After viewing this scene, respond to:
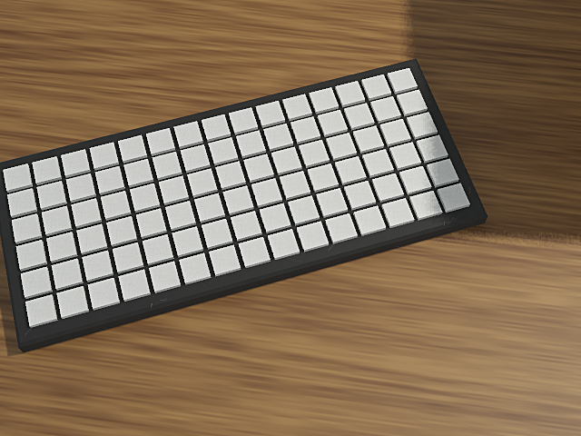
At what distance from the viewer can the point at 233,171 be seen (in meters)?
0.531

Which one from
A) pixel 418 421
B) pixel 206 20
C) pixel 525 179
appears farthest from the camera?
pixel 206 20

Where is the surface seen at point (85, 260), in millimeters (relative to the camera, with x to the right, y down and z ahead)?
(-126, 26, 503)

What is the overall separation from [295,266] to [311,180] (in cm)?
6.0

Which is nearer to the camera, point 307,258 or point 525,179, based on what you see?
point 307,258

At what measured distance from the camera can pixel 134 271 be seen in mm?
503

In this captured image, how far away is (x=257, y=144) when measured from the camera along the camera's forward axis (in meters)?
0.540

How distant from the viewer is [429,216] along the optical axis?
51.9cm

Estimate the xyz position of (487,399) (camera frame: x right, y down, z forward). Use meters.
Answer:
(0.117, 0.107, 0.483)

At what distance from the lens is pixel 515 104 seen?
57.4 centimetres

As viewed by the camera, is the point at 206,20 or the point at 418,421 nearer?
the point at 418,421

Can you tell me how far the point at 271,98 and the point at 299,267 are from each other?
0.126 meters

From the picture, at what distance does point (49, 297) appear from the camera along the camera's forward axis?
492 mm

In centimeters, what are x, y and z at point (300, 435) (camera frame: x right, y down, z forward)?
(0.6, 12.6, 47.4)

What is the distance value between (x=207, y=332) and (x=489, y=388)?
0.173 m

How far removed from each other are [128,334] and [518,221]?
0.856ft

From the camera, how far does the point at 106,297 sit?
492 millimetres

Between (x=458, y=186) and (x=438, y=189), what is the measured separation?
0.014 metres

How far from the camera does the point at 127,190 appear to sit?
528 millimetres

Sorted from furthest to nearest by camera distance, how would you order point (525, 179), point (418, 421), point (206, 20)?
point (206, 20) > point (525, 179) > point (418, 421)

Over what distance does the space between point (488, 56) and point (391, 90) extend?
8.5 centimetres

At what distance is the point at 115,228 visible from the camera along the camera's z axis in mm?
513
